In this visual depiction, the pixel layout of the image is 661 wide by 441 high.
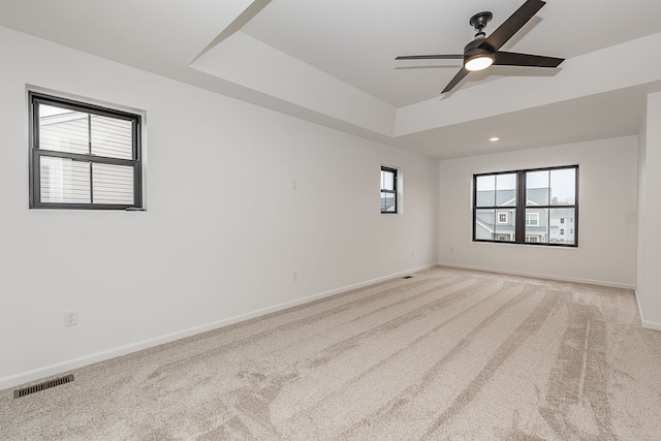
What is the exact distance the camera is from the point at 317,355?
2654mm

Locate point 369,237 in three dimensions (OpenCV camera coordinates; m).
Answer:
(0.67, 0.29, 5.29)

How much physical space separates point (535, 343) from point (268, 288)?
2.88 meters

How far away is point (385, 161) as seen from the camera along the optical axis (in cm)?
566

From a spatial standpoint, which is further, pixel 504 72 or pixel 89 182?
pixel 504 72

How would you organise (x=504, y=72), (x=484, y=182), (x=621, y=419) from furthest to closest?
(x=484, y=182)
(x=504, y=72)
(x=621, y=419)

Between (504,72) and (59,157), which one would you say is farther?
(504,72)

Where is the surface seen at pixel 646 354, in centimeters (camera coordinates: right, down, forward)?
(277, 118, 268)

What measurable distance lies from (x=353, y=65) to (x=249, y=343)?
3.16 meters

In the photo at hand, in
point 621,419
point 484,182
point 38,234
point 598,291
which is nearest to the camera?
point 621,419

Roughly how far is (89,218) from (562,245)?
7110mm

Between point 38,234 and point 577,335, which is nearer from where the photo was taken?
point 38,234

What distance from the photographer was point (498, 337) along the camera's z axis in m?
3.04

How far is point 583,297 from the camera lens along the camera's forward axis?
176 inches

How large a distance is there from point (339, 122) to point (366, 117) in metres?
0.48

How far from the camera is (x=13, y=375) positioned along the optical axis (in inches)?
87.3

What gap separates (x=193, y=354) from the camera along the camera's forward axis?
2.68 meters

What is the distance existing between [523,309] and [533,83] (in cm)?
277

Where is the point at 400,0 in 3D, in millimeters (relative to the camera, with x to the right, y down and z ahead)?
(551, -1740, 2420)

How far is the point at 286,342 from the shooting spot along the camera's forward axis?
2936 mm

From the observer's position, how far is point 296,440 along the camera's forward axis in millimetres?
1660

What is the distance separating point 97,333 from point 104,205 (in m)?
1.09

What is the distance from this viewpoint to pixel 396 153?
588cm
